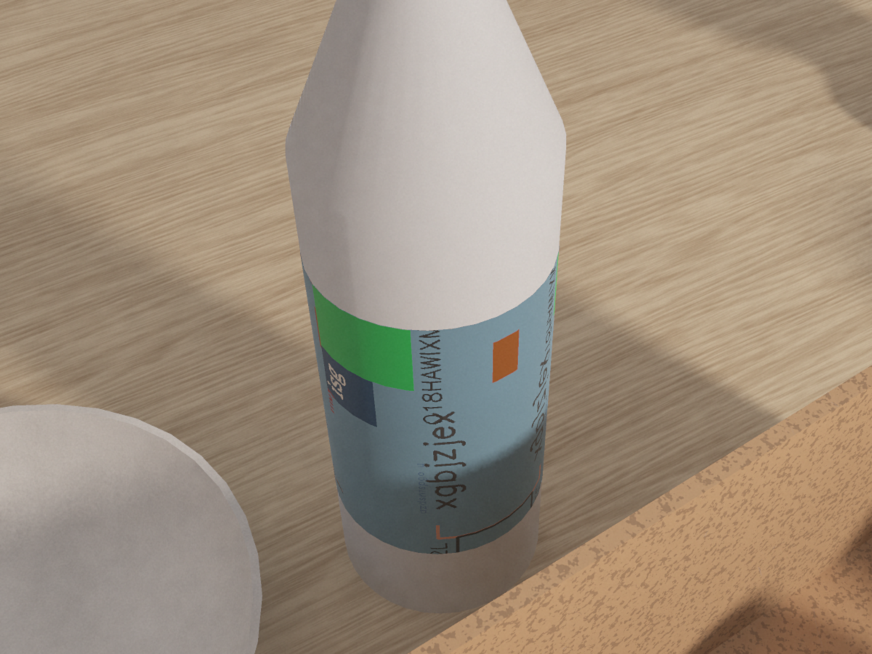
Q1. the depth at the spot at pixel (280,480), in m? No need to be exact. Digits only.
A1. 0.45

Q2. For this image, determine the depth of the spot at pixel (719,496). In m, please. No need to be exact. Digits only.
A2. 0.30

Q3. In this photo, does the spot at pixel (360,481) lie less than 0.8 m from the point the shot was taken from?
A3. yes

